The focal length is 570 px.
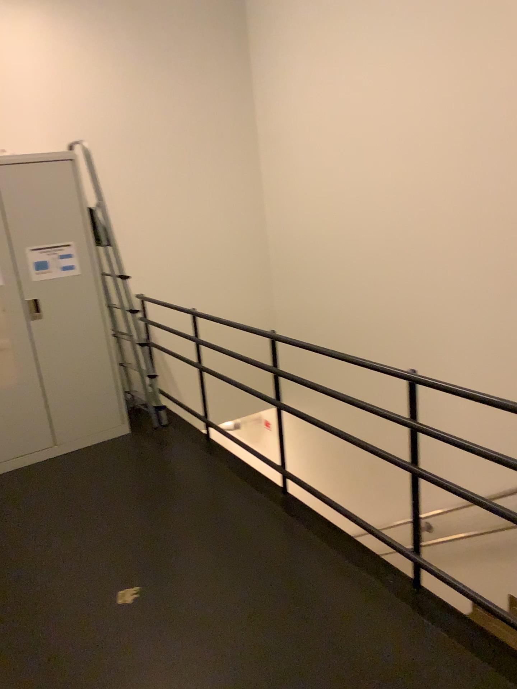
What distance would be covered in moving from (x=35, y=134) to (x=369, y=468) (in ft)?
11.3

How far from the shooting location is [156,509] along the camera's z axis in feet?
9.81

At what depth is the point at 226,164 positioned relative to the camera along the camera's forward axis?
469cm

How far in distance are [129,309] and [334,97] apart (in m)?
2.00

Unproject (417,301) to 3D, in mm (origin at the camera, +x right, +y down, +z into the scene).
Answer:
(1002, -222, 3574)

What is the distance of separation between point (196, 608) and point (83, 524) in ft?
3.06

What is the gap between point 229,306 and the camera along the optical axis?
4.95 m

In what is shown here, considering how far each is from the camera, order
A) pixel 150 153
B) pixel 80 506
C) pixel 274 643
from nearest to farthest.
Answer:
1. pixel 274 643
2. pixel 80 506
3. pixel 150 153

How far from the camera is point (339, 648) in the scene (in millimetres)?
1962

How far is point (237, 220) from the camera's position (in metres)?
4.84

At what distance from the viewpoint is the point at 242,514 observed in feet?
9.44

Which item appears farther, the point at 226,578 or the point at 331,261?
the point at 331,261

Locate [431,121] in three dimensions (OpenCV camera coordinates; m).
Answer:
(0.97, -1.21, 3.19)

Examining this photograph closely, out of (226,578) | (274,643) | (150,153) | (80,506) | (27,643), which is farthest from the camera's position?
(150,153)

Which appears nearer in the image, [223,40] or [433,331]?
[433,331]

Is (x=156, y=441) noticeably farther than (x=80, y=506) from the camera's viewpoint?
Yes

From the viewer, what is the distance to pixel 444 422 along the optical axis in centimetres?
348

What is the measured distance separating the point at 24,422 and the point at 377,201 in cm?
268

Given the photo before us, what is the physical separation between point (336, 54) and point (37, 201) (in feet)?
7.06

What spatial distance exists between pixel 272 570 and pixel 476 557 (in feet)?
6.05

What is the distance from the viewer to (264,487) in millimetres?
3127

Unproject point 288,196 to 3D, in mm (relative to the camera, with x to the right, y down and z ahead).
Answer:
(246, -1120, 4551)

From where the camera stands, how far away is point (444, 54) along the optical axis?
3.04 m
